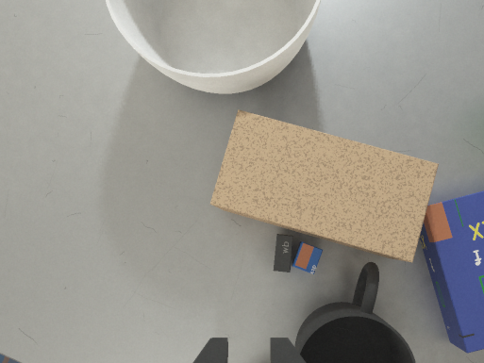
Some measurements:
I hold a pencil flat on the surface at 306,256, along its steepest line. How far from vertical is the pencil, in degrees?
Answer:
90
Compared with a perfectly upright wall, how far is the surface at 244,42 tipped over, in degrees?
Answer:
90
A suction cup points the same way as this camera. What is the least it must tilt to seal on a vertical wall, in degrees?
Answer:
82
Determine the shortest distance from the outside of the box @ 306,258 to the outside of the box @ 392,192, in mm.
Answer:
8
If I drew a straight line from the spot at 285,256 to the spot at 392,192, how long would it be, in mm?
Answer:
109
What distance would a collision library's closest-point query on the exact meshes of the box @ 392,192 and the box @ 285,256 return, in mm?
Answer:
5
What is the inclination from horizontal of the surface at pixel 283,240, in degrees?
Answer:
1
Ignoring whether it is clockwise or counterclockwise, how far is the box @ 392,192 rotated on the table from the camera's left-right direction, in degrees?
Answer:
16
